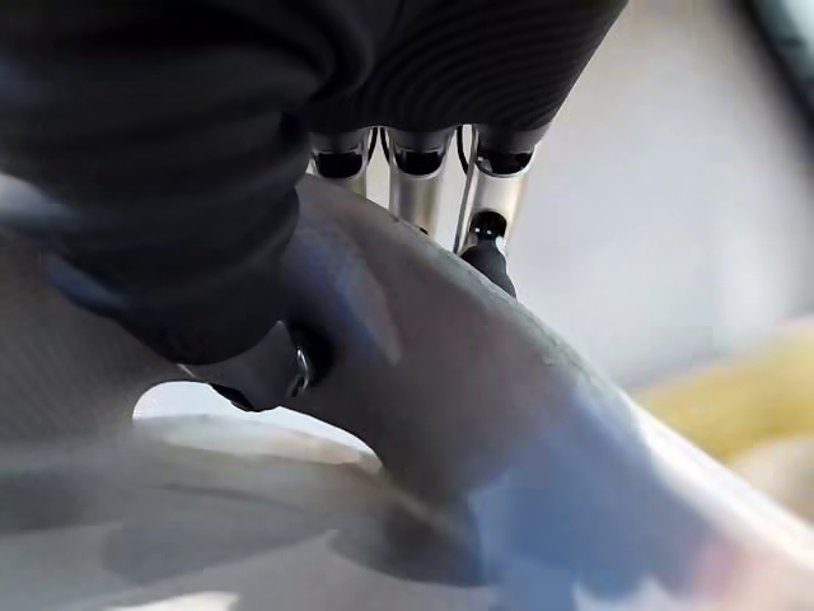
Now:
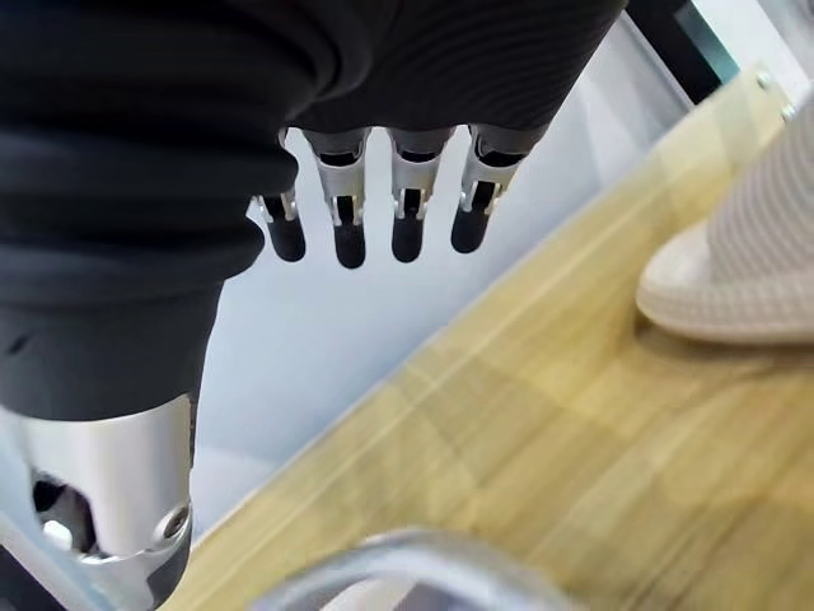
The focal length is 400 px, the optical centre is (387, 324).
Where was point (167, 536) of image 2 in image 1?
moved
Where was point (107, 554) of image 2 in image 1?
moved
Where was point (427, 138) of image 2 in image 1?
on the gripper
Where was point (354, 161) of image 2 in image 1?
on the gripper
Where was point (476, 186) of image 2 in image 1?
on the gripper
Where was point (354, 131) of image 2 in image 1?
on the gripper
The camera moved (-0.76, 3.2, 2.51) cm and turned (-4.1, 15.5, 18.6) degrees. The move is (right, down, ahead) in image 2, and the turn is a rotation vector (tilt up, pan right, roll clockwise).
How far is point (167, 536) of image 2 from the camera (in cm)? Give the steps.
Same point in image 1: it moved, so can't triangulate
Estimated depth ≈ 8.5 cm
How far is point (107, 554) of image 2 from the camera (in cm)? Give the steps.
Same point in image 1: it moved, so can't triangulate
Estimated depth ≈ 7.8 cm
